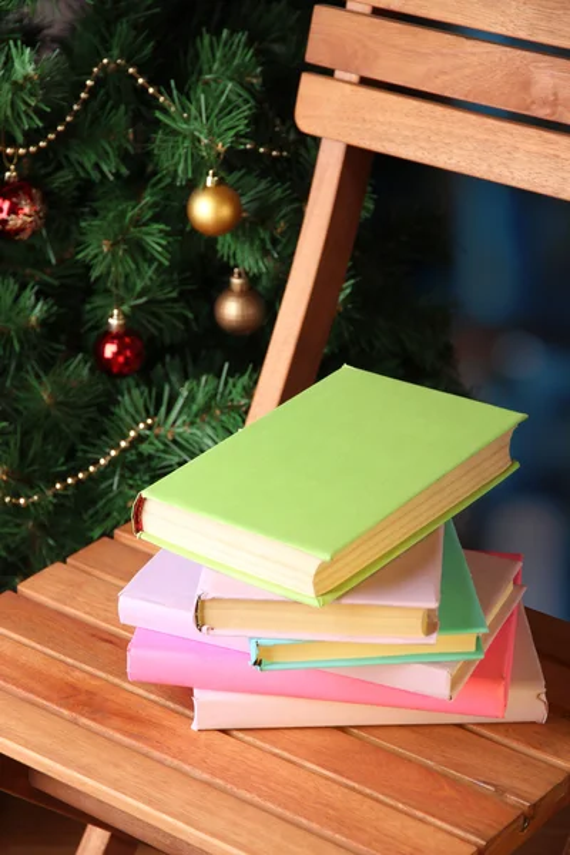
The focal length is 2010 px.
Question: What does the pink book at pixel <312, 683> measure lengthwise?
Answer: roughly 213 millimeters

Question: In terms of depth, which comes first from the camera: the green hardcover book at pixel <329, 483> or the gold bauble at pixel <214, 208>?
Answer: the green hardcover book

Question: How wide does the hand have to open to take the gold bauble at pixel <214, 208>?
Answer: roughly 48 millimeters

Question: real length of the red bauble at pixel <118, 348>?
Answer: roughly 50 millimeters

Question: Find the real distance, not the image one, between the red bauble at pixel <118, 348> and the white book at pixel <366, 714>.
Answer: roughly 460 millimeters

